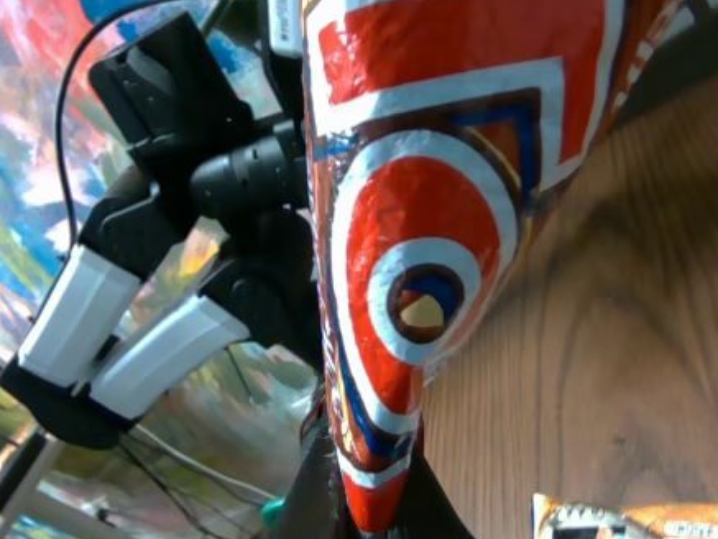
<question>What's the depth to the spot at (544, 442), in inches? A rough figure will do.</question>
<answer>11 inches</answer>
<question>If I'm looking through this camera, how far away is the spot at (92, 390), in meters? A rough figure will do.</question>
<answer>0.46 meters</answer>
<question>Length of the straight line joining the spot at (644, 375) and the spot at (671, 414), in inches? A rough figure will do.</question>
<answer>1 inch</answer>
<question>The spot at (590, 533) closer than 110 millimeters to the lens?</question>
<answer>Nope</answer>
